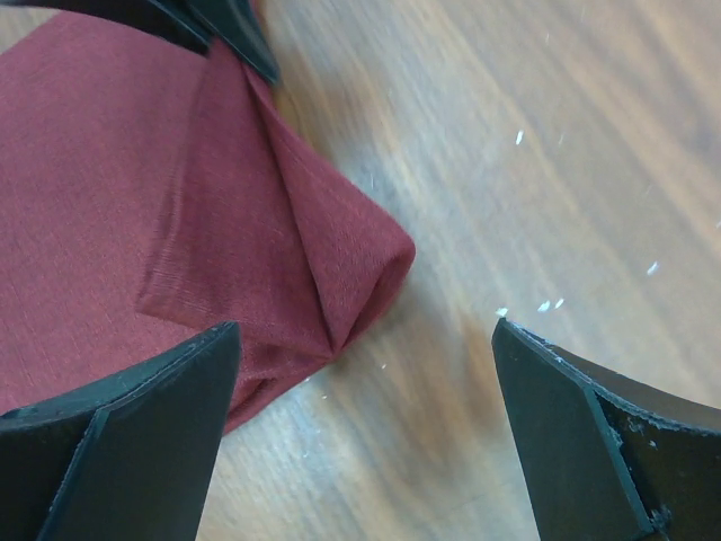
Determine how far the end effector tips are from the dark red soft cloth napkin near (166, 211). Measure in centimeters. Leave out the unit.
8.0
